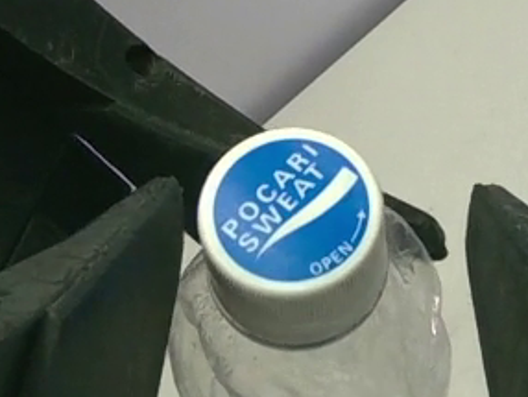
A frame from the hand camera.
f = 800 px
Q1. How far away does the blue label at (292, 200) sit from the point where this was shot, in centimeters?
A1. 12.6

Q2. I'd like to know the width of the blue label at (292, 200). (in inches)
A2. 1.0

